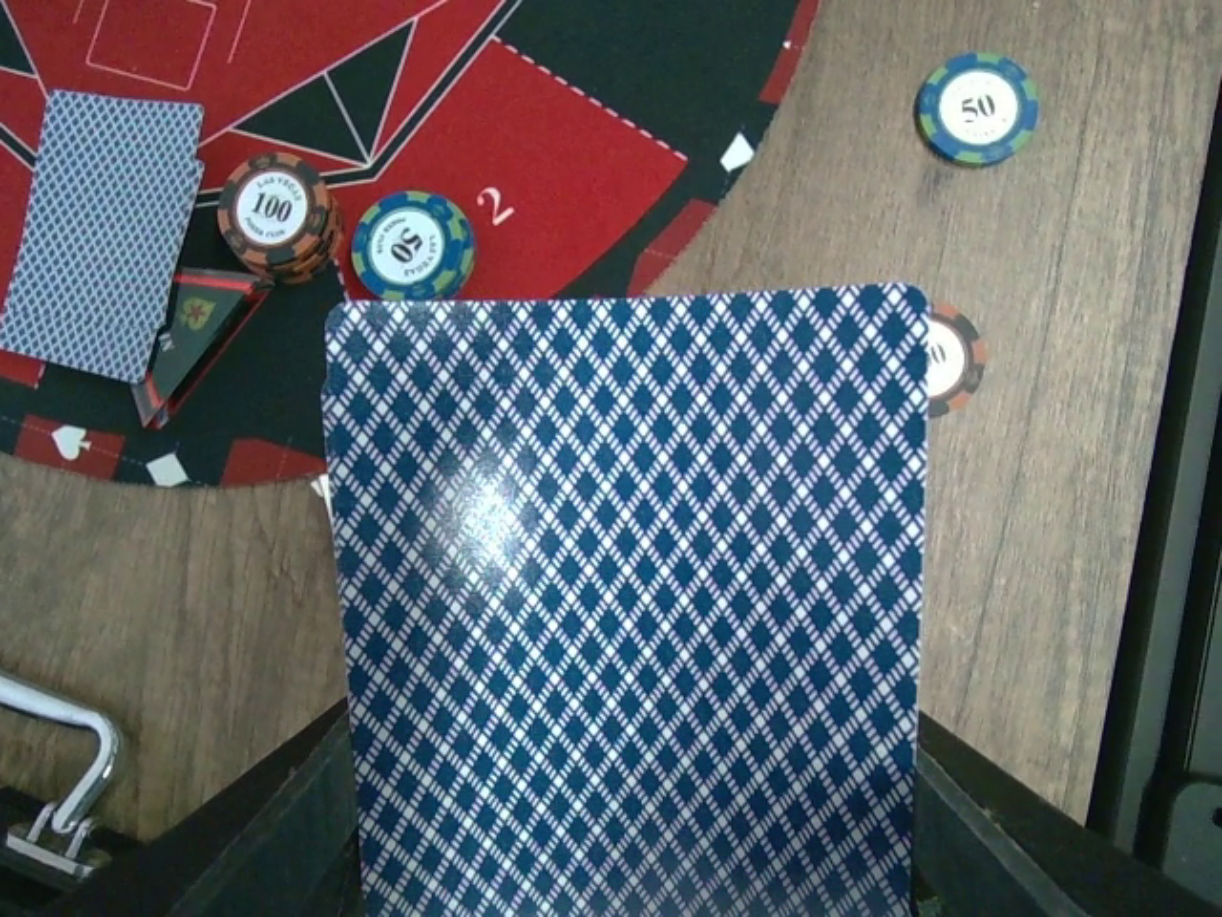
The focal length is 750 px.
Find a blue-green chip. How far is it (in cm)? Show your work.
Position in the image: (413, 239)
Edges: (352, 245), (474, 245)
Size in the image = 474 - 352 = 122 px
Real size ≈ 4.3 cm
Distance = focal length * real size / size in the image = 750 * 4.3 / 122 = 26.4 cm
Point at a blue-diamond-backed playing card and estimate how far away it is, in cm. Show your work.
Position in the image: (631, 520)
Edges: (342, 603), (920, 599)
Size in the image = sqrt((920 - 342)^2 + (603 - 599)^2) = 578 px
Real size ≈ 5.7 cm
Distance = focal length * real size / size in the image = 750 * 5.7 / 578 = 7.4 cm
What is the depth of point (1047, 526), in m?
0.250
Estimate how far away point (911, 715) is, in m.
0.072
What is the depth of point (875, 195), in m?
0.261
